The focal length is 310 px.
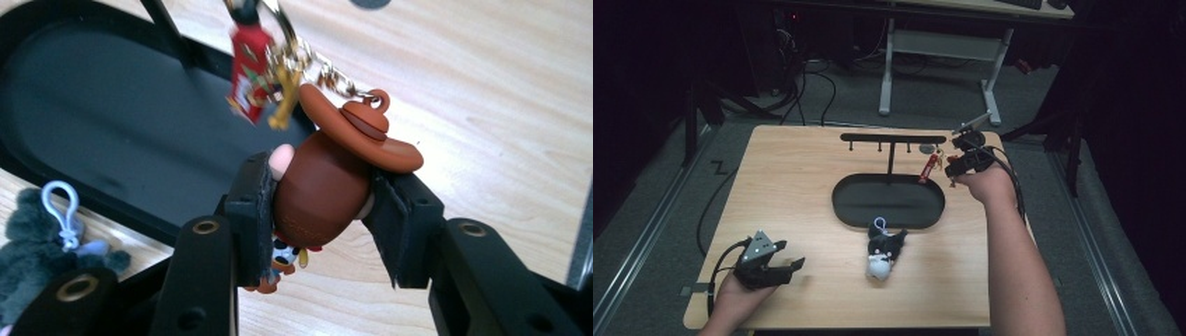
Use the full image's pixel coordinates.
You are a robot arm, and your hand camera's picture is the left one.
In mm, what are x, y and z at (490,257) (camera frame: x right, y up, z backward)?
(39, -18, -61)

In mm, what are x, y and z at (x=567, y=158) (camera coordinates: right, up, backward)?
(244, 8, -272)

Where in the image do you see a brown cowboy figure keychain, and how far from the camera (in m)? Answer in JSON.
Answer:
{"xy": [329, 182], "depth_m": 0.090}

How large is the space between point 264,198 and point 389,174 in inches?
1.49

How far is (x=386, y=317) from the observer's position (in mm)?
247

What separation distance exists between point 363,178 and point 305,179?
18mm

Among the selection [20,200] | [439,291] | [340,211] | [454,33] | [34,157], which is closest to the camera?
[439,291]

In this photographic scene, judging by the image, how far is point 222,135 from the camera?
26.4cm

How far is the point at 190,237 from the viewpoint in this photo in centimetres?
6.7

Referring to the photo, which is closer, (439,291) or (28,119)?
(439,291)

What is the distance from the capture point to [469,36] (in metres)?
0.287

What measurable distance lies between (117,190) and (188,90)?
0.105 m

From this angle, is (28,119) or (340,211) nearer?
(340,211)

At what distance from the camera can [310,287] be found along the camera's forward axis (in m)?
0.249

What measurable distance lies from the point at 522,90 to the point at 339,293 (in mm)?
249

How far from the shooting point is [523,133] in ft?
0.899

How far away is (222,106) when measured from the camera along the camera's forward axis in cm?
26.8

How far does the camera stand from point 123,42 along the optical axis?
0.273 metres
